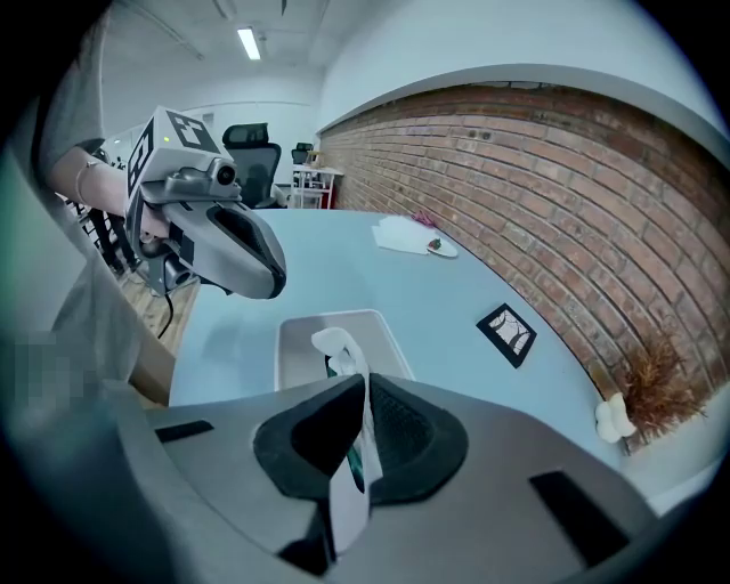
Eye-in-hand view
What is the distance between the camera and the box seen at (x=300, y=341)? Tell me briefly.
Its depth is about 16.2 cm.
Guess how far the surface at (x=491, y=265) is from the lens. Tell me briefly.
That's 54.1 cm.
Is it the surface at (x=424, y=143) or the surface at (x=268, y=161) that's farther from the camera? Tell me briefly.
I'd go with the surface at (x=268, y=161).
